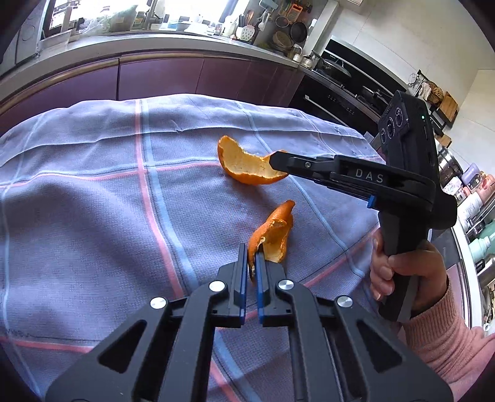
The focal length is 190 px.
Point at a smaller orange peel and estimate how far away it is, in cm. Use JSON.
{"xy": [251, 169], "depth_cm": 19.5}
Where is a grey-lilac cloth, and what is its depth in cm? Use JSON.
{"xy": [122, 210], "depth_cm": 12.7}
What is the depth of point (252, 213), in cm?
18.3
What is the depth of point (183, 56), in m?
0.483
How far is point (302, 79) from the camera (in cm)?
130.5
